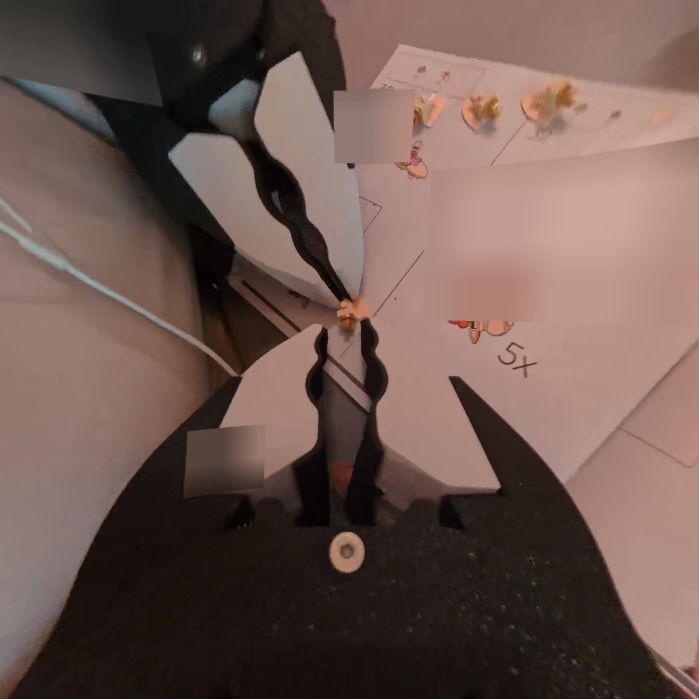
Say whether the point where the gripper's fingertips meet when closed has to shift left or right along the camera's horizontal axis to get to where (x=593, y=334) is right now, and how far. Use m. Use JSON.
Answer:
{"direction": "right", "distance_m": 0.093}

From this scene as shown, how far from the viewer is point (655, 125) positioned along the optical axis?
117mm

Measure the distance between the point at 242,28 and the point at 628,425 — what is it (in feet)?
0.62

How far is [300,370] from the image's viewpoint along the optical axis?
0.10m

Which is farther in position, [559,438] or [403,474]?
[559,438]

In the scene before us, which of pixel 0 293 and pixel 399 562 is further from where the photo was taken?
pixel 0 293

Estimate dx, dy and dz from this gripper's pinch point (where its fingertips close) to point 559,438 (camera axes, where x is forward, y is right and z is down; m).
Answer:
(-0.036, 0.078, 0.043)

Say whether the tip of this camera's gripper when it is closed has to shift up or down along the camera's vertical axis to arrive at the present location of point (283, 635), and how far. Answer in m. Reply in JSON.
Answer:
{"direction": "down", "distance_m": 0.050}

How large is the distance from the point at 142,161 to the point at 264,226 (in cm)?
5.2

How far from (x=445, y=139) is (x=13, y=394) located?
7.82 inches

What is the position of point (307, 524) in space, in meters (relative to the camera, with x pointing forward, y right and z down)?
(0.133, -0.019, 0.079)

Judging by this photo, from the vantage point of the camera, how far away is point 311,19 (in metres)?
0.10

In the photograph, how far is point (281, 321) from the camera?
0.548 feet

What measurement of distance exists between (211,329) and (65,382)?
9.9 cm

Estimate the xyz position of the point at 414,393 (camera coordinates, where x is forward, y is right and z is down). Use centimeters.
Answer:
(8.8, 2.0, 1.3)

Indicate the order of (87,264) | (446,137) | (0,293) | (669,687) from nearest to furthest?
(669,687) < (0,293) < (87,264) < (446,137)

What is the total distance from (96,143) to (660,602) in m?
0.28

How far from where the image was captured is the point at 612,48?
5.11 inches

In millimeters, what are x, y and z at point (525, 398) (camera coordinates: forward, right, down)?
(114, 68, 19)

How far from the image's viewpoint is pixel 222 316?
0.629 ft

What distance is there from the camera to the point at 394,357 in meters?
0.10

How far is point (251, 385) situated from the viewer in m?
0.09

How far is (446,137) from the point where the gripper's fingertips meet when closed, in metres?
0.11

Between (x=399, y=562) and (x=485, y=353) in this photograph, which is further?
(x=485, y=353)

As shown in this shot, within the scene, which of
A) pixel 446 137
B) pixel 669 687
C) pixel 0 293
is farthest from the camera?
pixel 446 137

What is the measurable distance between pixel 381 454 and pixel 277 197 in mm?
167

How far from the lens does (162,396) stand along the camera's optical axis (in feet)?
0.36
